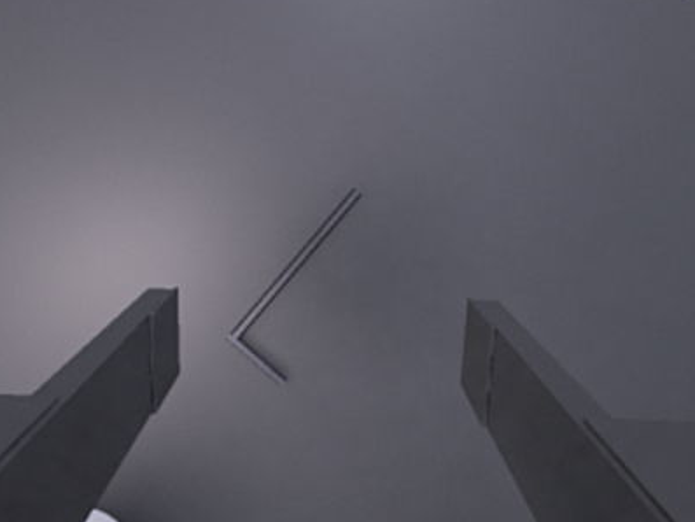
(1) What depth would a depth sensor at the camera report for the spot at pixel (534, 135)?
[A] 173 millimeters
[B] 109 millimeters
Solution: A
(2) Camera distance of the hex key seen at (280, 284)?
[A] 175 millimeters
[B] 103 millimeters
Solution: A
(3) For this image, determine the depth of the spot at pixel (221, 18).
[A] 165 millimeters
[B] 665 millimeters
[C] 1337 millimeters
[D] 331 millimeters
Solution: A
